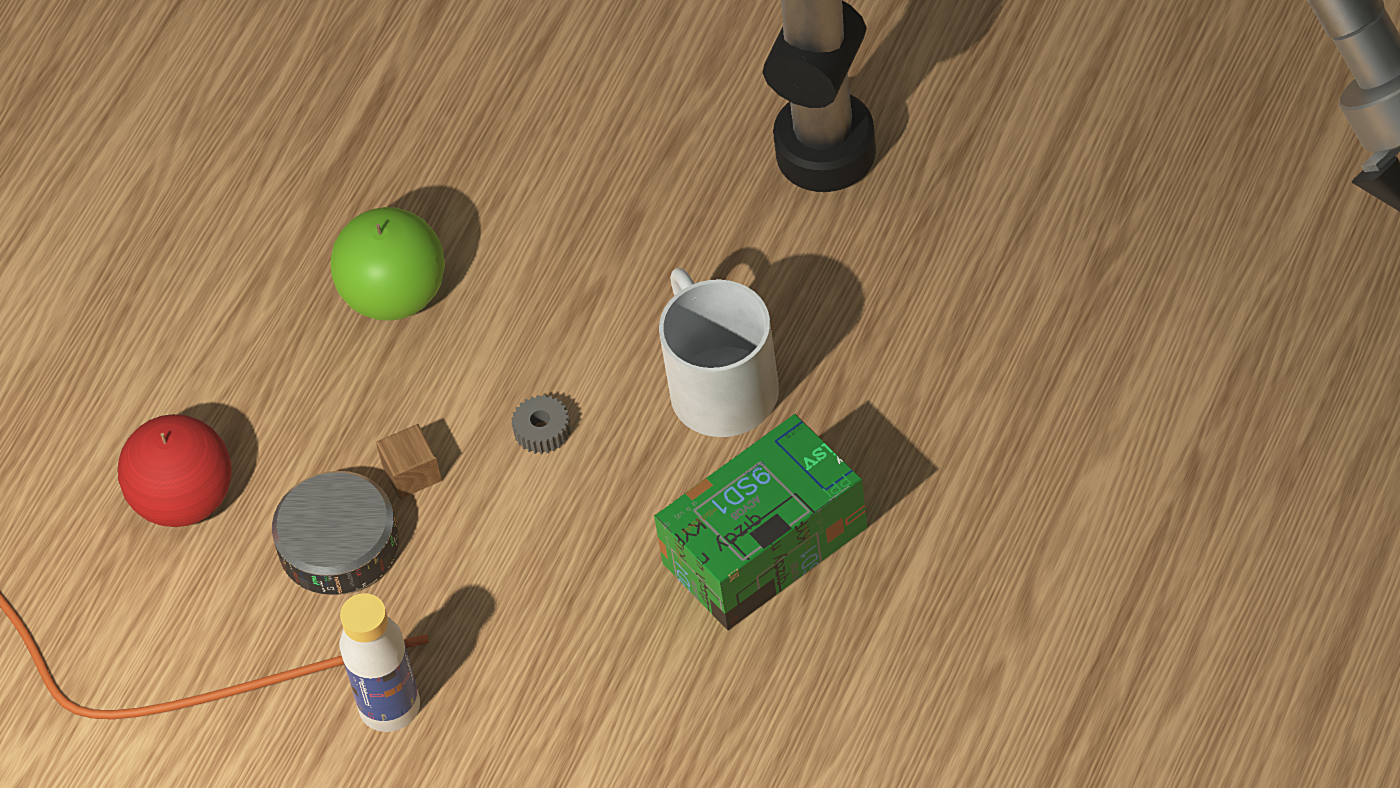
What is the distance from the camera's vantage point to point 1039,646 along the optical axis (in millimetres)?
3174

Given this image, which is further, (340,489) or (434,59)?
(434,59)

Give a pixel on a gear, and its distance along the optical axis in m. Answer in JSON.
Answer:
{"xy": [545, 433], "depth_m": 3.287}

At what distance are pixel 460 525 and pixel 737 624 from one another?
214mm

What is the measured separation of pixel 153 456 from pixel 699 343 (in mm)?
394

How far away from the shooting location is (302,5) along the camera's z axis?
353.9cm

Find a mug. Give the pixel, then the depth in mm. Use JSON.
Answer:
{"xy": [718, 356], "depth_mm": 3323}

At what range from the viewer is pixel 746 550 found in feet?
10.370

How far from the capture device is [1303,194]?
336.1 centimetres

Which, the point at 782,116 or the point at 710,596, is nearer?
the point at 710,596

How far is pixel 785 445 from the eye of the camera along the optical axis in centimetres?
320.5

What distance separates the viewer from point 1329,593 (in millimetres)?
3176

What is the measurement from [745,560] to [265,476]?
37.3 centimetres

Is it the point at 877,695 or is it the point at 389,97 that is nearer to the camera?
the point at 877,695

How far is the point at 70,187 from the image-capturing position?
3463 millimetres

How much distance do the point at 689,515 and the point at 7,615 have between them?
48.5 centimetres

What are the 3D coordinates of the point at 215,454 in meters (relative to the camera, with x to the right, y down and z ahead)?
(-0.336, 0.042, 3.250)

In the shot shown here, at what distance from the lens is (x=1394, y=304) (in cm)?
330.2

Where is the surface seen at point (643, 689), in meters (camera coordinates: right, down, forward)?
(-0.038, 0.201, 3.183)
